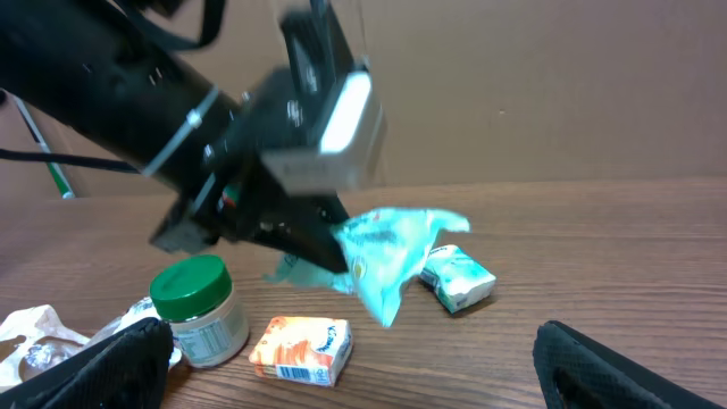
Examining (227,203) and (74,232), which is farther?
(74,232)

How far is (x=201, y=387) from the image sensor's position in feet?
1.045

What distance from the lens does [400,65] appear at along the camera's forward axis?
56.0 centimetres

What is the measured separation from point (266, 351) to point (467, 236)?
281 millimetres

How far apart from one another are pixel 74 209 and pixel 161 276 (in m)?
0.657

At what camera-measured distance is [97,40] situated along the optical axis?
14.3 centimetres

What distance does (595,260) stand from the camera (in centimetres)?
38.9

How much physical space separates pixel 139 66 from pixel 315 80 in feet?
0.249

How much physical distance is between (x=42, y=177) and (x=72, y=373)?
1.223 m

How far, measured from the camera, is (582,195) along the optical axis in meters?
0.518

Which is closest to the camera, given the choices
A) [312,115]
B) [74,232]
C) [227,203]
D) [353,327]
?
[312,115]

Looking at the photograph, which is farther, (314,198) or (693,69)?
(693,69)

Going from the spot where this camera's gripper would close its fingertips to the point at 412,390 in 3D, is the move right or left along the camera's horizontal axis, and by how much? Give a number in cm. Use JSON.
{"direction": "right", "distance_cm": 4.1}

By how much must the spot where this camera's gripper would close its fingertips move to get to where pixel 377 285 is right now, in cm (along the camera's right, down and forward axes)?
(0.9, 0.6, 8.9)

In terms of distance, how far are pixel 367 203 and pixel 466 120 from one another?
0.203 meters

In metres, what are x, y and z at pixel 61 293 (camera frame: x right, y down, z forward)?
(-0.406, 0.123, 0.496)

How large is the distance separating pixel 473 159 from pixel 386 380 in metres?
0.403

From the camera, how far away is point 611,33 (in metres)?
0.472

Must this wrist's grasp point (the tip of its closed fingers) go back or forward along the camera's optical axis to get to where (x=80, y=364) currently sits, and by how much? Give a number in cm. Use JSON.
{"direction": "back", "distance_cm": 3.0}

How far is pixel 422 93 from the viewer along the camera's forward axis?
572 mm

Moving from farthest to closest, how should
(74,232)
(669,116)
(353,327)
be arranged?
1. (74,232)
2. (669,116)
3. (353,327)

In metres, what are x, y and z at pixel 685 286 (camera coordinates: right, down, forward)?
(0.300, 0.077, 0.337)

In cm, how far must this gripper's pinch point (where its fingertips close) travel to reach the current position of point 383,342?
25.8

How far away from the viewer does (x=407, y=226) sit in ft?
0.651

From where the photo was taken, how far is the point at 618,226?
43.7cm

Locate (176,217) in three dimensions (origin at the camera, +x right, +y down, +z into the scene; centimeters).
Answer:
(-8.5, 0.7, 17.0)

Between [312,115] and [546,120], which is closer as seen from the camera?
[312,115]
